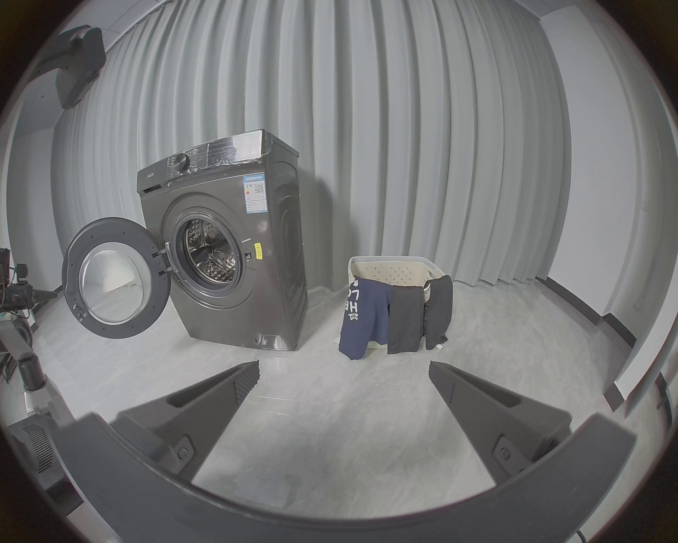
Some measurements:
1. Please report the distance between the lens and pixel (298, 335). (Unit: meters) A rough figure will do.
Roughly 0.84 meters.
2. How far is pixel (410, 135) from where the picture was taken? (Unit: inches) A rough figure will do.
Roughly 32 inches.
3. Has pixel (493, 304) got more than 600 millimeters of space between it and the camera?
Yes.
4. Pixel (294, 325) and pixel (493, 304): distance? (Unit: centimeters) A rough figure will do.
Roughly 129 centimeters.
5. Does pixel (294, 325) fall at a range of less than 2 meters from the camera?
Yes.
